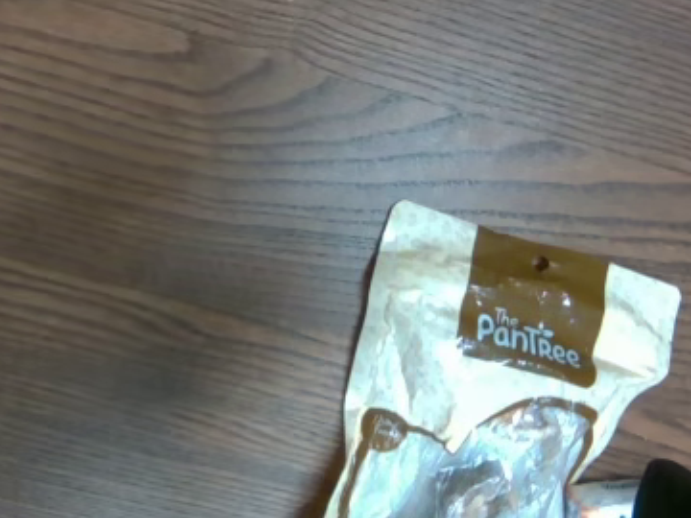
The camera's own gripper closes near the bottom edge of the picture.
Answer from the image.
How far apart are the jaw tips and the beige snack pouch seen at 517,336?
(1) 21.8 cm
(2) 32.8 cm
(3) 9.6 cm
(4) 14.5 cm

1

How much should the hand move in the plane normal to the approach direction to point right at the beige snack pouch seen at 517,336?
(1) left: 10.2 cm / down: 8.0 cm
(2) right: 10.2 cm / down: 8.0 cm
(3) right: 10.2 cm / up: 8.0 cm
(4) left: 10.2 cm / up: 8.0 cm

2

